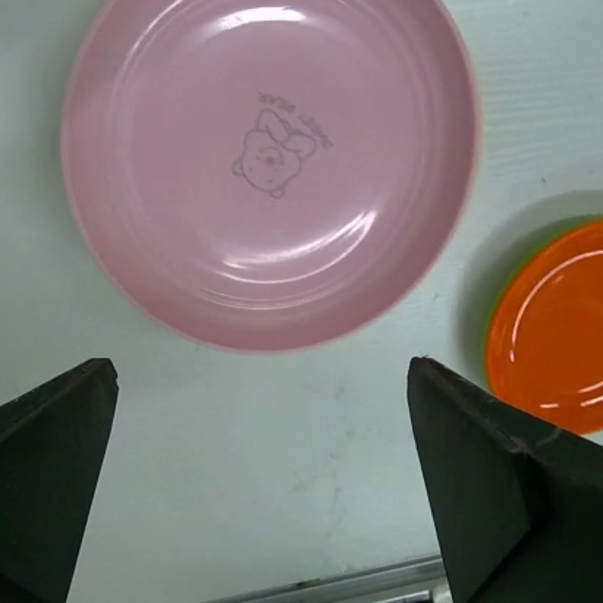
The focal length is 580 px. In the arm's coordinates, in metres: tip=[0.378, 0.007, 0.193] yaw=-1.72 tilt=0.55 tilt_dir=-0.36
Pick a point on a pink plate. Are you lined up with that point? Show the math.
Pink plate: at (270, 126)
Going straight down, the gripper lands at: (228, 226)
Error right in the picture ≈ 0.024 m
Error up in the picture ≈ 0.051 m
Picture right, in the arm's axes = (cos(yaw), sin(yaw)) = (cos(-1.72), sin(-1.72)) = (-0.149, -0.989)
Picture up, in the arm's axes = (-sin(yaw), cos(yaw)) = (0.989, -0.149)
Move = error right × picture right + error up × picture up = 0.024 × (-0.149, -0.989) + 0.051 × (0.989, -0.149) = (0.047, -0.031) m
New position = tip + move = (0.378, 0.007) + (0.047, -0.031) = (0.425, -0.024) m
Distance to move = √(0.047² + (-0.031)²) = 0.056 m
Lined up (within 0.02 m)? 0.056 ≥ 0.02, so no
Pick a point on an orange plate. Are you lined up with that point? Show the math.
Orange plate: at (596, 327)
Going straight down, the gripper lands at: (228, 226)
Error right in the picture ≈ 0.234 m
Error up in the picture ≈ -0.075 m
Picture right, in the arm's axes = (cos(yaw), sin(yaw)) = (cos(-1.72), sin(-1.72)) = (-0.149, -0.989)
Picture up, in the arm's axes = (-sin(yaw), cos(yaw)) = (0.989, -0.149)
Move = error right × picture right + error up × picture up = 0.234 × (-0.149, -0.989) + (-0.075) × (0.989, -0.149) = (-0.109, -0.220) m
New position = tip + move = (0.378, 0.007) + (-0.109, -0.220) = (0.269, -0.213) m
Distance to move = √((-0.109)² + (-0.220)²) = 0.246 m
Lined up (within 0.02 m)? 0.246 ≥ 0.02, so no
